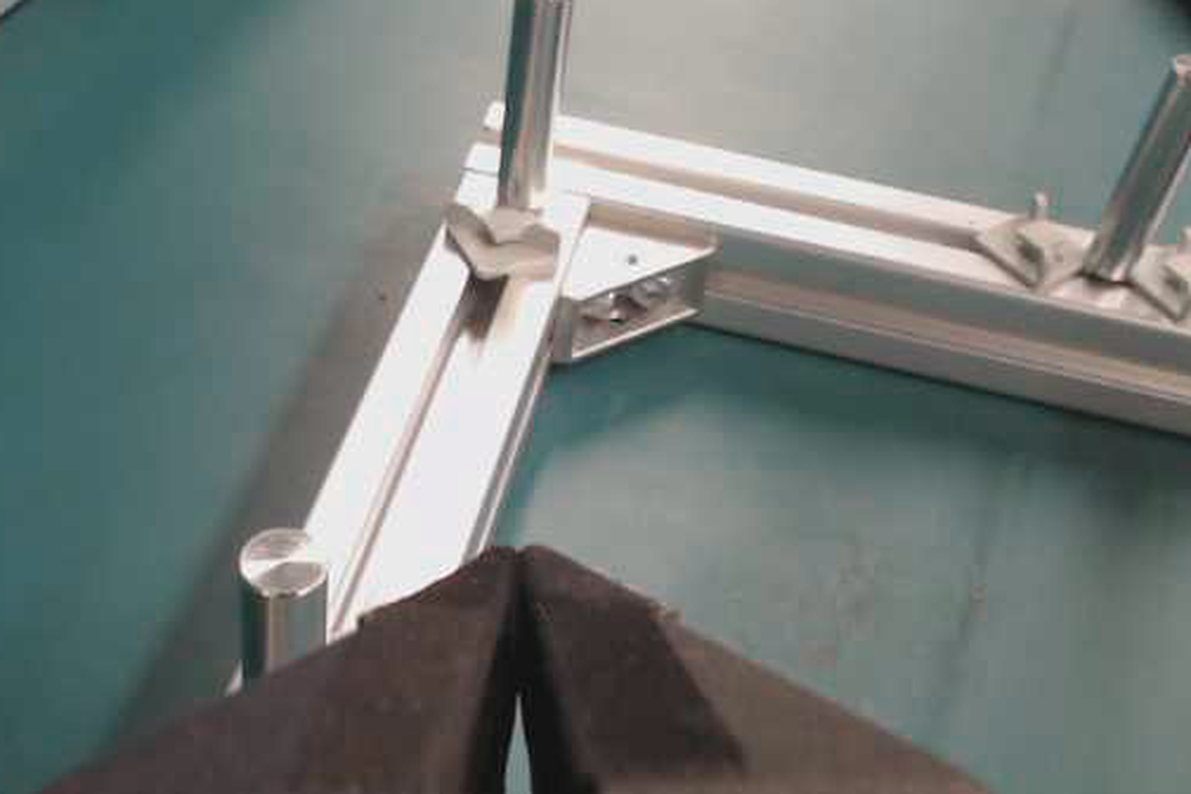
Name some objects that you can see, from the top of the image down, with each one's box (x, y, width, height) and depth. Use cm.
- silver metal clip: [976, 191, 109, 102]; 34.2 cm
- silver metal clip: [447, 203, 113, 78]; 33.2 cm

